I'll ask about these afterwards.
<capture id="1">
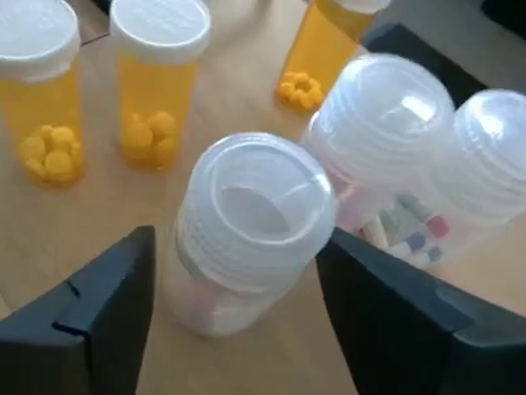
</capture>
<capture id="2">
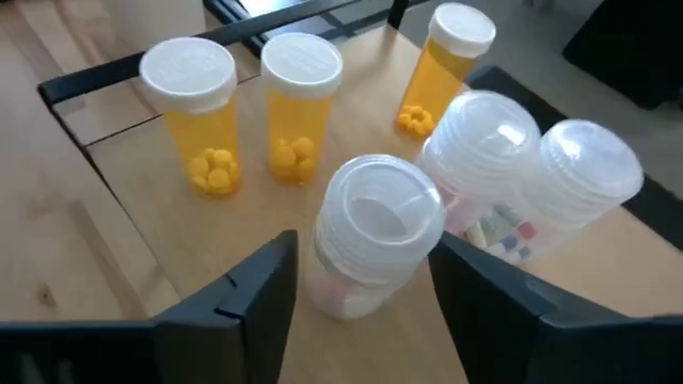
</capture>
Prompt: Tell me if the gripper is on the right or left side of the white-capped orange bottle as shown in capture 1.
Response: right

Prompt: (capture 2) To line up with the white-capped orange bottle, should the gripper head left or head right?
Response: left

